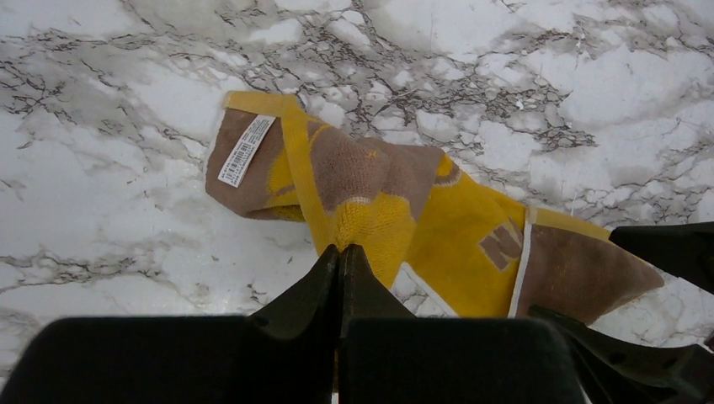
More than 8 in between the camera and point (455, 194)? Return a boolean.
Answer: True
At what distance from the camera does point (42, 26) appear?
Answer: Roughly 9.5 in from the viewpoint.
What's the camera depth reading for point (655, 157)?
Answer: Looks like 14.3 in.
